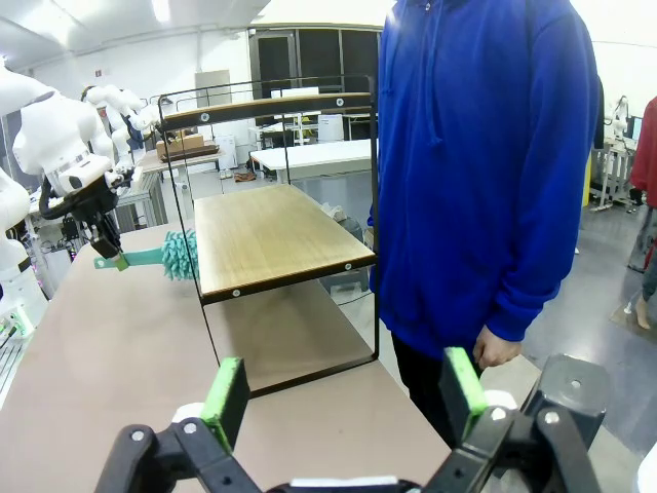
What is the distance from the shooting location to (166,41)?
4.950 metres

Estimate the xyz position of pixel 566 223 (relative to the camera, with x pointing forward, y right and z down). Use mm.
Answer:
(386, 290, -39)

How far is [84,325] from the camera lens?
0.595 metres

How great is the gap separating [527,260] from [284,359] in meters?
0.359

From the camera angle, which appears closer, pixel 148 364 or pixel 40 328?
pixel 148 364

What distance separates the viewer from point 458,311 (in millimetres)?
527

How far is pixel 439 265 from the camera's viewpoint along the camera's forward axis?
519 millimetres

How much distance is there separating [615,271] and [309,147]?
7.753 feet

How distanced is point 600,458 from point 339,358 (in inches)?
49.72

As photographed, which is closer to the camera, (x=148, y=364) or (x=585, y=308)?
(x=148, y=364)

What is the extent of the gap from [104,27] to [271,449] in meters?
5.664

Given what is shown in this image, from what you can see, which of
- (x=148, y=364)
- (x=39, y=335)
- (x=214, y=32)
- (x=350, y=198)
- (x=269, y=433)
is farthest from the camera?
(x=214, y=32)

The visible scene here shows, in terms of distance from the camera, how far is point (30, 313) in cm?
76.5

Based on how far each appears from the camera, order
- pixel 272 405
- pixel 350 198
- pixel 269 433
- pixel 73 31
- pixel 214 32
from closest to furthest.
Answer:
1. pixel 269 433
2. pixel 272 405
3. pixel 350 198
4. pixel 73 31
5. pixel 214 32

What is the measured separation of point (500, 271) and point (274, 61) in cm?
677.8

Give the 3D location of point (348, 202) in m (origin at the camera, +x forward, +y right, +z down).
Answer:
(2.627, 0.137, -0.376)

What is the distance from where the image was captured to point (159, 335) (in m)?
0.571

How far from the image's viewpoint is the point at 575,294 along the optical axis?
1946 mm

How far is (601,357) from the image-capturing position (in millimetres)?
1424

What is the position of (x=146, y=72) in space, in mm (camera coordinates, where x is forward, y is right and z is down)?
(5017, -3003, -3000)

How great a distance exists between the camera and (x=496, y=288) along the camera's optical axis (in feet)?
1.611

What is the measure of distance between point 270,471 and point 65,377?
38.4cm

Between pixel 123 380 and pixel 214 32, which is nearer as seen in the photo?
pixel 123 380
